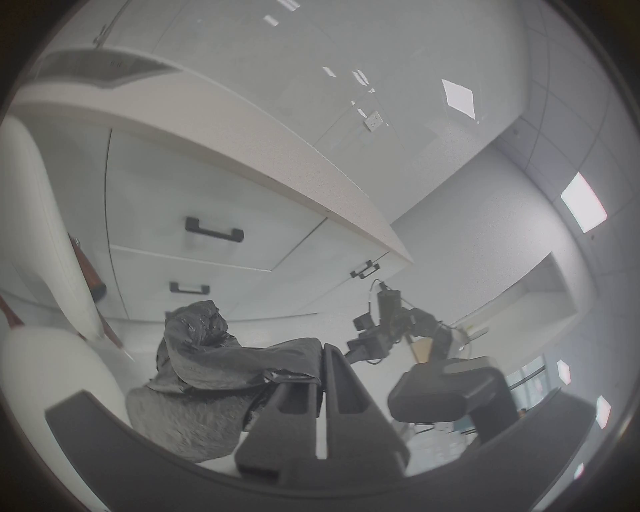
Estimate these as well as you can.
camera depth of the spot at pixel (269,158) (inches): 10.2
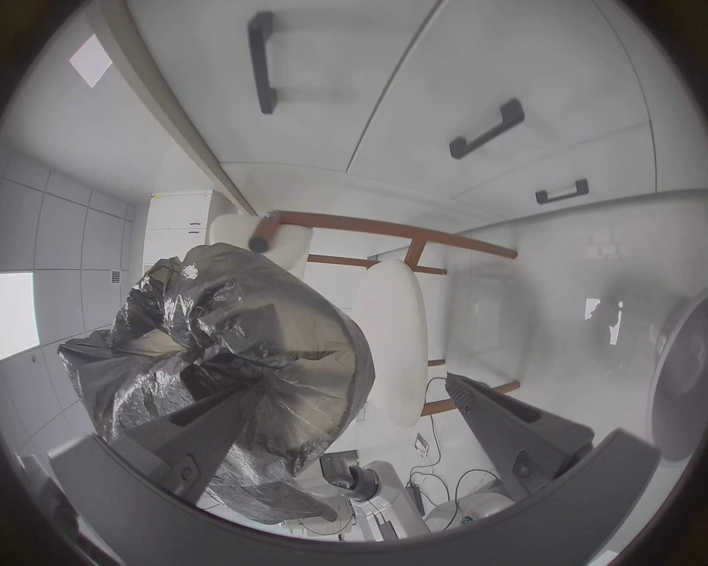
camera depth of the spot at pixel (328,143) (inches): 8.8
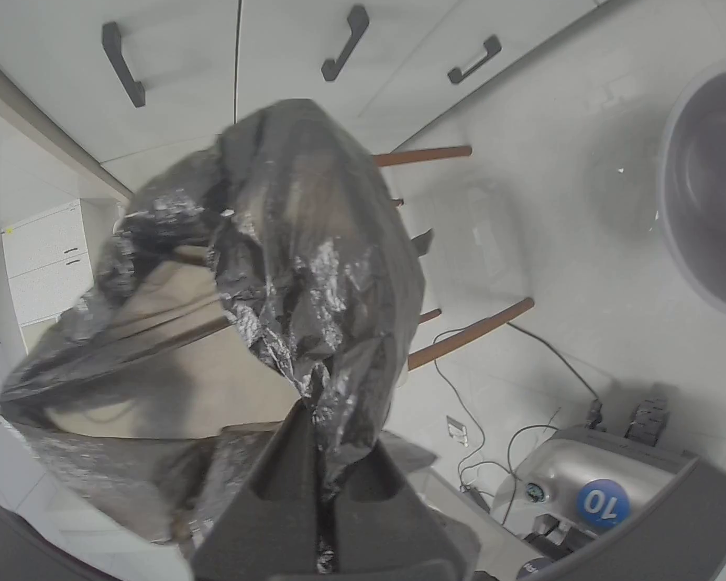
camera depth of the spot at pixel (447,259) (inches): 33.3
